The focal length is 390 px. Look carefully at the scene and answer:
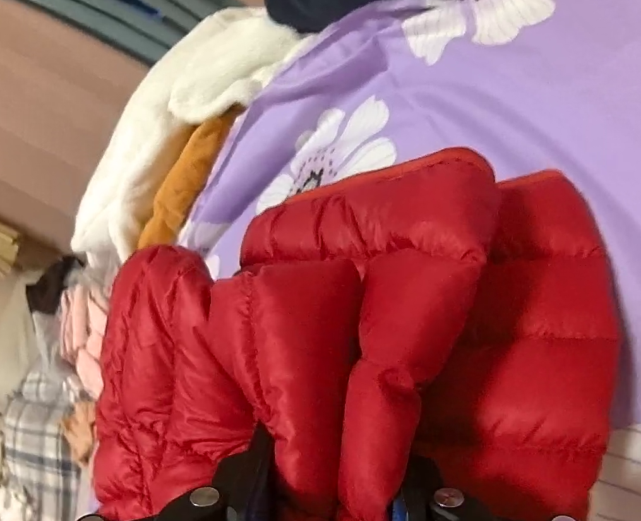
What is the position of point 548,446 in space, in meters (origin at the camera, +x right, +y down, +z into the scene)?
(0.067, 0.052, 0.089)

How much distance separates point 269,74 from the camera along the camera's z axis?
468 mm

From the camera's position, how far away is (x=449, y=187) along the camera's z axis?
0.106 metres

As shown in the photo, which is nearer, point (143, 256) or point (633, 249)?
point (633, 249)

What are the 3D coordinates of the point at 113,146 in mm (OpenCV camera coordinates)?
(-366, -217, 608)

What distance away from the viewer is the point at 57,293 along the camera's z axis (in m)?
1.357

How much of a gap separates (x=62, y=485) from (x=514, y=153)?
1.214m

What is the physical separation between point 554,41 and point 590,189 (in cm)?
15.1

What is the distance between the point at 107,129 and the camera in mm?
1272

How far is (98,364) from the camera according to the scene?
73.9 centimetres

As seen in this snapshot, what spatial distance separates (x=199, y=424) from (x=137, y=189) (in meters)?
0.571

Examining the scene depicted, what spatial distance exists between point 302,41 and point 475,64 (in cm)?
25.9

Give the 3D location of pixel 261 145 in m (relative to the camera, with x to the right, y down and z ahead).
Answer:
(-0.077, -0.151, 0.489)

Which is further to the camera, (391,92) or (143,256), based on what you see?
(391,92)

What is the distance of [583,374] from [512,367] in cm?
2.4

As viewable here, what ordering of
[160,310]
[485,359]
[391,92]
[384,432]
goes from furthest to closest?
[391,92], [160,310], [485,359], [384,432]

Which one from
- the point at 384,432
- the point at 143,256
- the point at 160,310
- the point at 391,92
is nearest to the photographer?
the point at 384,432

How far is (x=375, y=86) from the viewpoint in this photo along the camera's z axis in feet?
1.334

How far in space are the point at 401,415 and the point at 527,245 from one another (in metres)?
0.080

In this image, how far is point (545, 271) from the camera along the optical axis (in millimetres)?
116

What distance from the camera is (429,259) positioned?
0.100 metres

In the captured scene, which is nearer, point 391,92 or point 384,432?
point 384,432

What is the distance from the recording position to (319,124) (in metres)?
0.470
